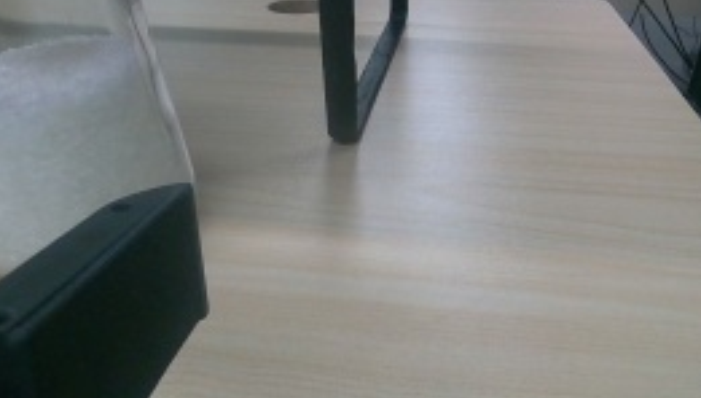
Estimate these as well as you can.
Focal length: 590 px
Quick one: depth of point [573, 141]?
9.7 in
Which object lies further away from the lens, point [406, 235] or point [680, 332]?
point [406, 235]
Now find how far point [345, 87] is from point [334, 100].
0.3 in
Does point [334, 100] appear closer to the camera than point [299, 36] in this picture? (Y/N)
Y
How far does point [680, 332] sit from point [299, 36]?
12.0 in
